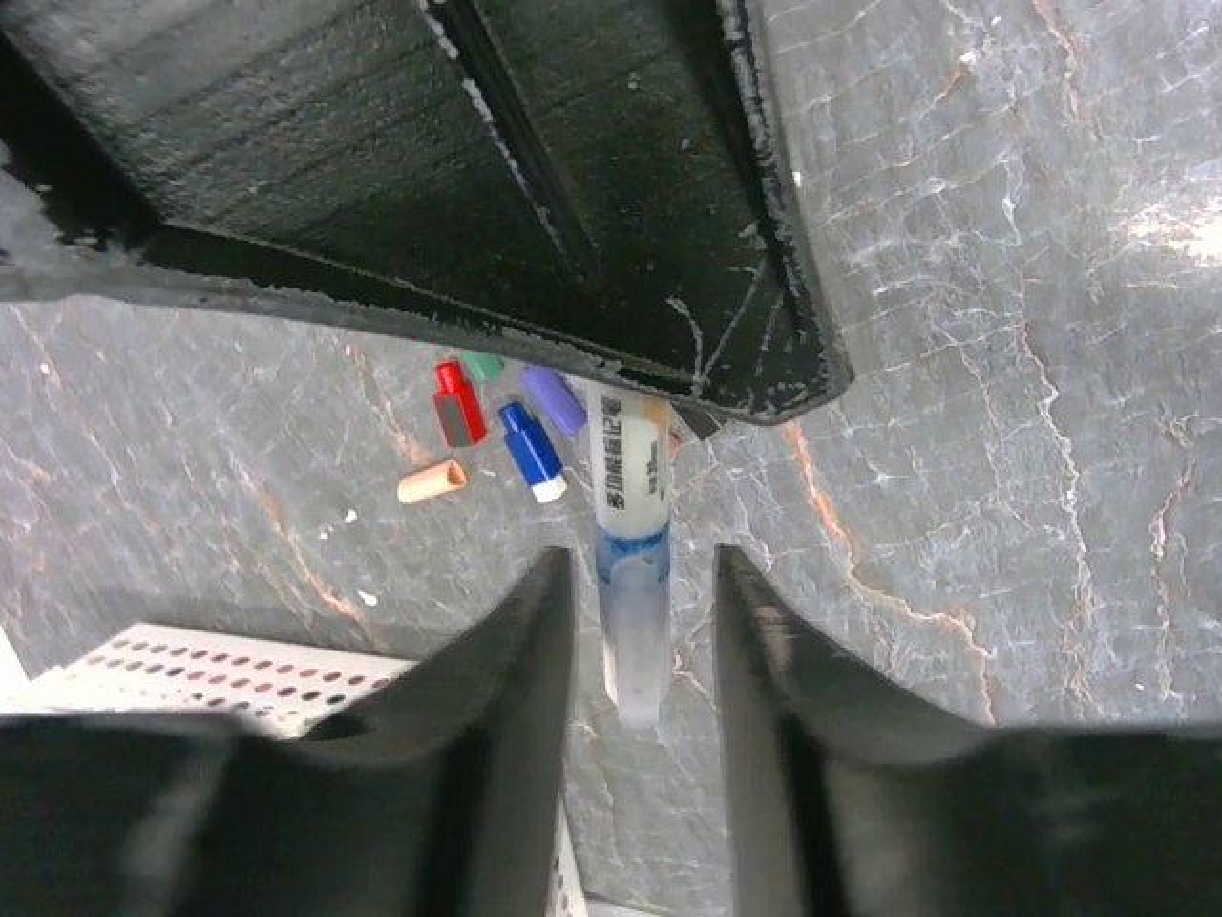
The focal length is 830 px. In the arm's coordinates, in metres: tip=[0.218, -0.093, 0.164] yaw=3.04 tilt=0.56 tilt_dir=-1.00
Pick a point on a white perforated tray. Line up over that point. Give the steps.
White perforated tray: pixel (167, 667)
Where the gripper would land: (812, 326)
Offset right in the image ≈ -0.315 m
Offset up in the image ≈ -0.203 m
Image right, in the arm's axes = (cos(yaw), sin(yaw)) = (cos(3.04), sin(3.04)) = (-0.995, 0.101)
Image up, in the arm's axes = (-sin(yaw), cos(yaw)) = (-0.101, -0.995)
Move = offset right × image right + offset up × image up = -0.315 × (-0.995, 0.101) + (-0.203) × (-0.101, -0.995) = (0.334, 0.170) m
Goal = tip + move = (0.218, -0.093) + (0.334, 0.170) = (0.552, 0.077) m
Length of the move = √(0.334² + 0.170²) = 0.375 m
Lined up already (within 0.02 m)? 0.375 ≥ 0.02, so no
